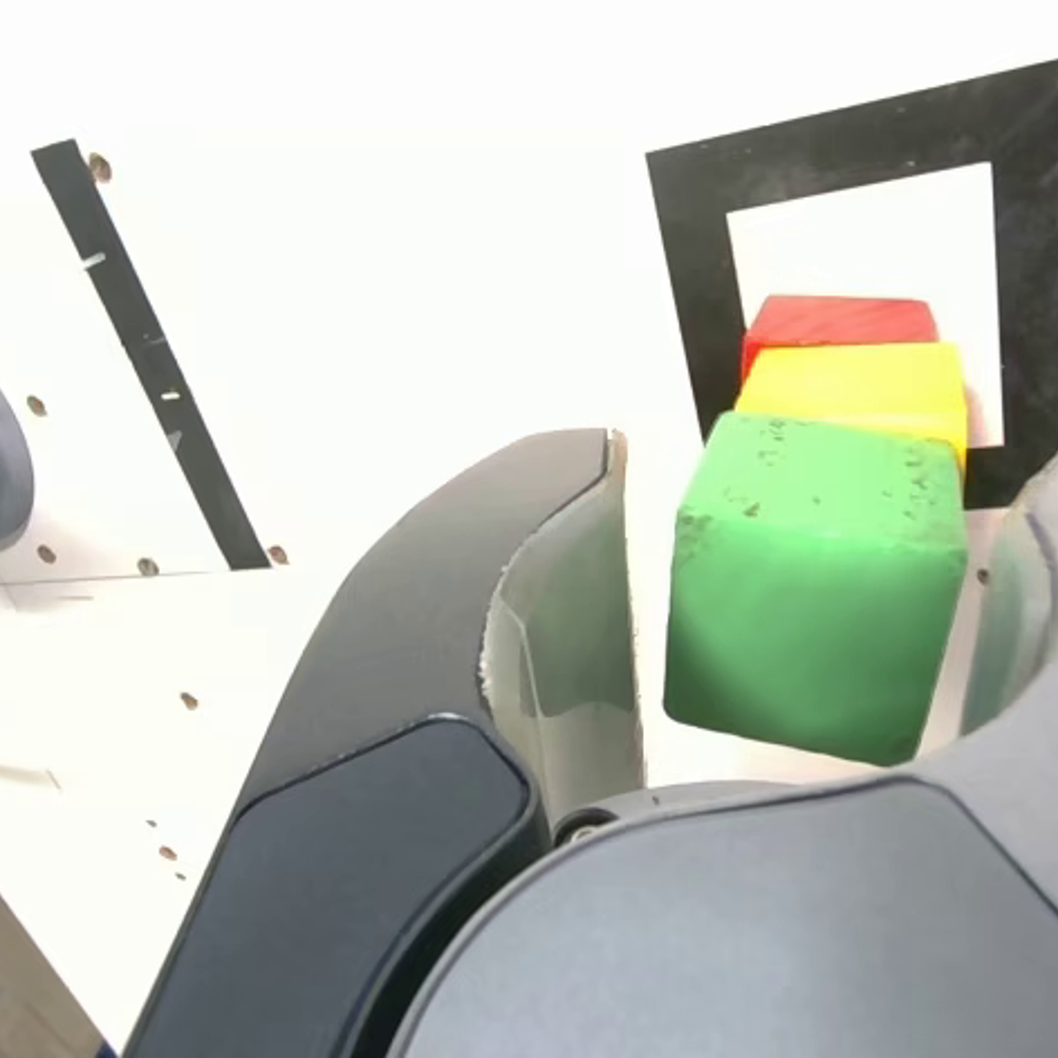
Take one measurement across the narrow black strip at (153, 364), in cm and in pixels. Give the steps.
True size ≈ 14.9 cm
Endpoints: (52, 147), (249, 568)
Size in the image = sqrt((249 - 52)^2 + (568 - 147)^2) = 465 px
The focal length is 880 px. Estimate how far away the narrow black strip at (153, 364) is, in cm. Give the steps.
Distance = focal length * true size / size in the image = 880 * 14.9 / 465 = 28.2 cm
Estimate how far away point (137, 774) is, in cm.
41.1
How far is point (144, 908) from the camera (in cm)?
47.1
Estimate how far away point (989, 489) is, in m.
0.23
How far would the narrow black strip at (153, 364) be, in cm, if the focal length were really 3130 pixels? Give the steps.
Distance = focal length * true size / size in the image = 3130 * 14.9 / 465 = 100.3 cm
